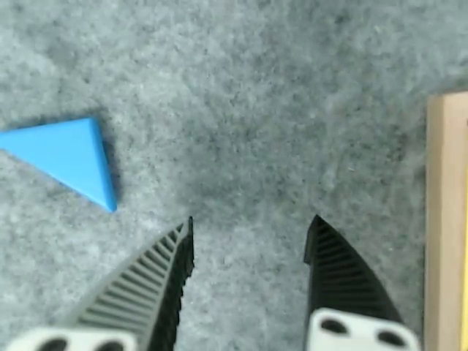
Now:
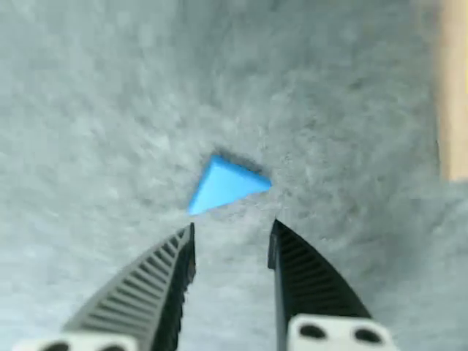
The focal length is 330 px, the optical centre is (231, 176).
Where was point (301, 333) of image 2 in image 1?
on the gripper
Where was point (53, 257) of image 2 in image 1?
out of view
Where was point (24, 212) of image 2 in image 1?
out of view
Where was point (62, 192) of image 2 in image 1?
out of view
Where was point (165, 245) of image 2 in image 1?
on the gripper
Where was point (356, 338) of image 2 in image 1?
on the gripper
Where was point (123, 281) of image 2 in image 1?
on the gripper
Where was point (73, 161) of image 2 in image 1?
out of view
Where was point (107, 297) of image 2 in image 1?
on the gripper
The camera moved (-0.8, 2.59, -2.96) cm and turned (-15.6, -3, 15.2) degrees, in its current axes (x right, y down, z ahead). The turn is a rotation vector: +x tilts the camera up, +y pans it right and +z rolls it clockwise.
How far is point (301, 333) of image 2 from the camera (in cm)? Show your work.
Same point in image 1: it moves with the camera, so can't triangulate
Depth by eye: about 7.5 cm
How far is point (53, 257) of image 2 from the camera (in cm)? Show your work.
Same point in image 1: out of view, so can't triangulate
Depth by eye: about 19.4 cm
